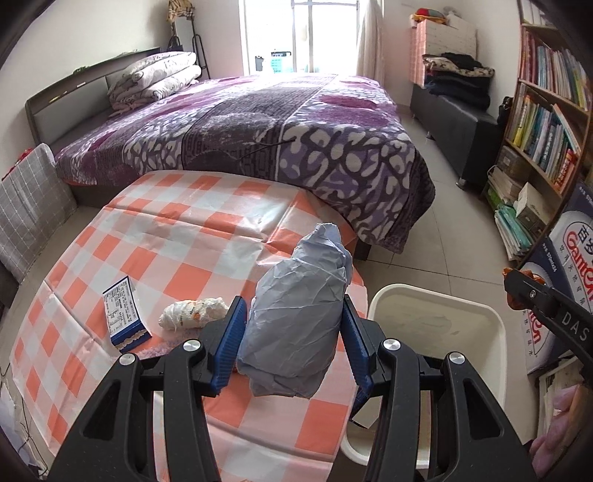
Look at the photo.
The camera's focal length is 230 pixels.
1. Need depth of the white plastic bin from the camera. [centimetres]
29.0 centimetres.
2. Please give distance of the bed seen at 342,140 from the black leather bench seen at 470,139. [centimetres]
81.8 centimetres.
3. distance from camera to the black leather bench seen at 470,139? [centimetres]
71.1 centimetres.
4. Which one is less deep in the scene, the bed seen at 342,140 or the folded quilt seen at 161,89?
The bed.
